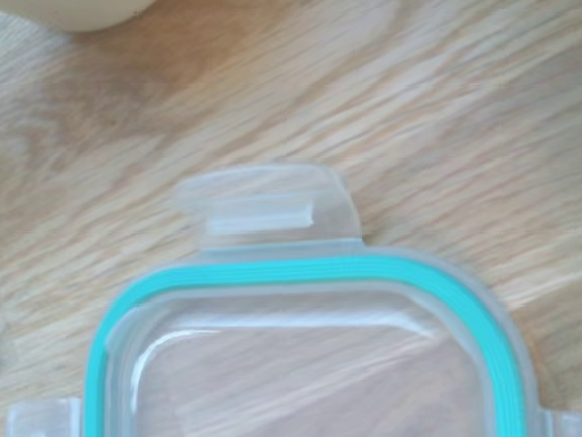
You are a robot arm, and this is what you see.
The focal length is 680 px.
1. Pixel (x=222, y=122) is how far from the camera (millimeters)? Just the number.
208
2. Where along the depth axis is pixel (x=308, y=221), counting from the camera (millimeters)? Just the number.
190
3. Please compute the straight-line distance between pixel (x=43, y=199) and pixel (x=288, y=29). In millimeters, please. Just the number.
101
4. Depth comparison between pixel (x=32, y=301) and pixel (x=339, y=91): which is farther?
pixel (x=32, y=301)
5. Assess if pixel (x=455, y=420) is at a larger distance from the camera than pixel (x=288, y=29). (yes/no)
No.
